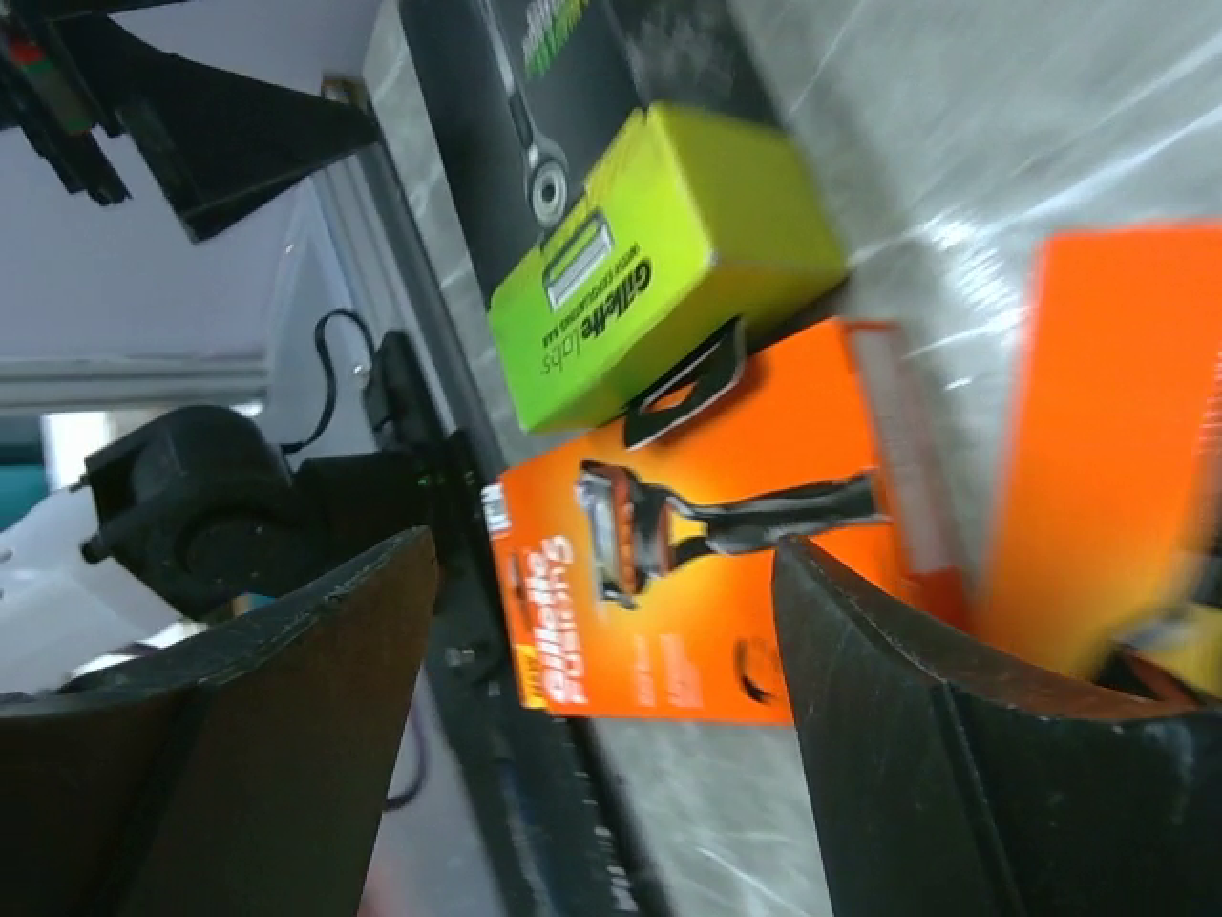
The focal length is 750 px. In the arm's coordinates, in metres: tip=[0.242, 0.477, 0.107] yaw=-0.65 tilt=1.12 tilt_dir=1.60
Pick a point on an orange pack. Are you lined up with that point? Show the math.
Orange pack: at (634, 553)
Spot straight below the gripper: (819, 511)
Gap right in the picture ≈ -0.075 m
Gap up in the picture ≈ -0.024 m
Picture right, in the arm's axes = (cos(yaw), sin(yaw)) = (cos(-0.65), sin(-0.65)) = (0.796, -0.605)
Picture up, in the arm's axes = (-sin(yaw), cos(yaw)) = (0.605, 0.796)
Move = gap right × picture right + gap up × picture up = -0.075 × (0.796, -0.605) + (-0.024) × (0.605, 0.796) = (-0.074, 0.026) m
Goal = tip + move = (0.242, 0.477) + (-0.074, 0.026) = (0.168, 0.503) m
Distance to move = √((-0.074)² + 0.026²) = 0.078 m
Lined up (within 0.02 m)? 0.078 ≥ 0.02, so no
